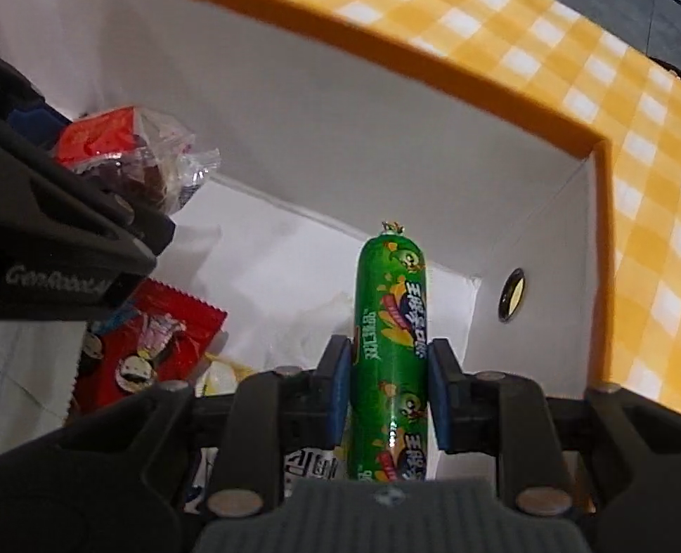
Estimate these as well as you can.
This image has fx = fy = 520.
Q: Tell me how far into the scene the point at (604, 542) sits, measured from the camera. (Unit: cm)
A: 4.8 cm
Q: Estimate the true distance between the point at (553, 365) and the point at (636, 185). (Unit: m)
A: 0.240 m
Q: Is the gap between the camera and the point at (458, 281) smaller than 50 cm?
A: yes
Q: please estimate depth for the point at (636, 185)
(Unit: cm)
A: 32.4 cm
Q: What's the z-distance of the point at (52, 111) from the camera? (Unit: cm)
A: 15.1 cm
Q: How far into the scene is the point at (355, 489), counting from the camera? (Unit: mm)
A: 61 mm
